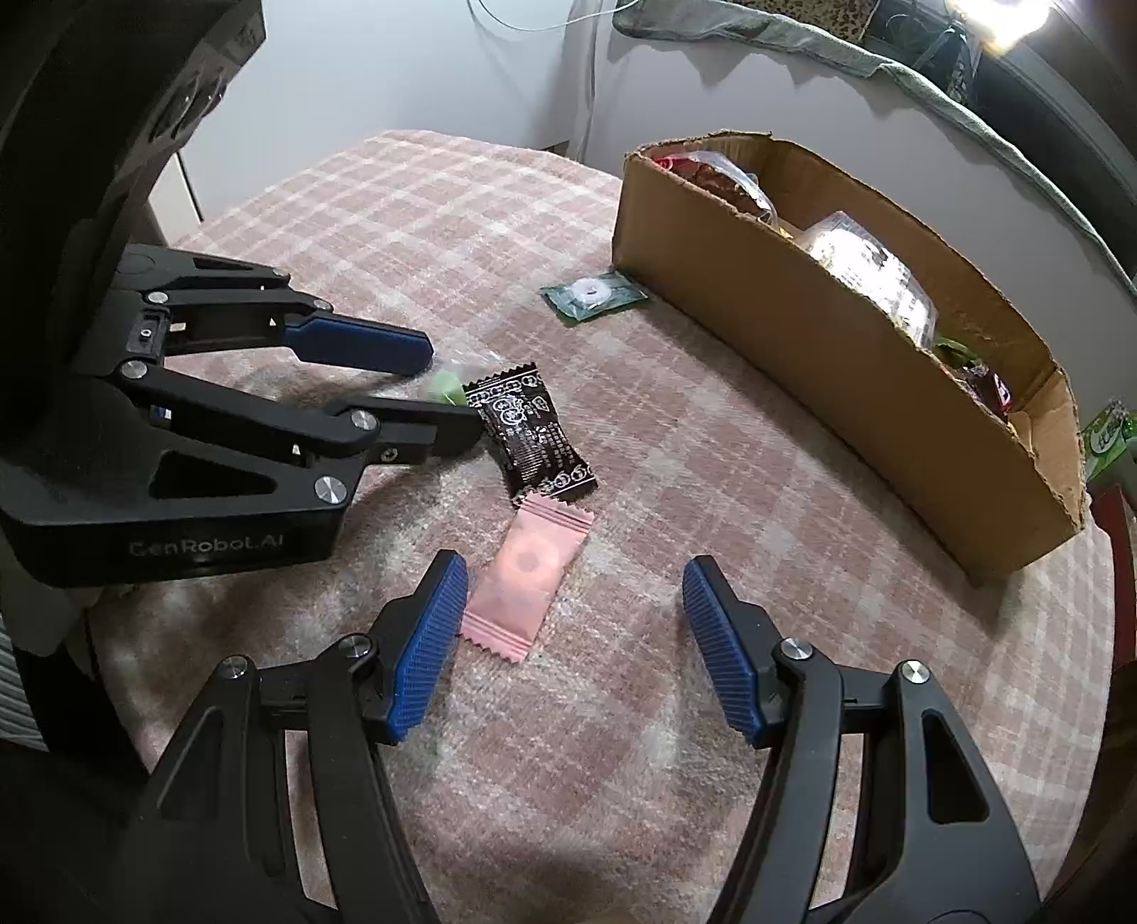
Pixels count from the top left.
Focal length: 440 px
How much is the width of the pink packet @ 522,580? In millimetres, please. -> Looks like 21mm.
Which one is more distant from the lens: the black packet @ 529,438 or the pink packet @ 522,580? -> I'd go with the black packet.
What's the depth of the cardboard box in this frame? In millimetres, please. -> Close to 144mm.
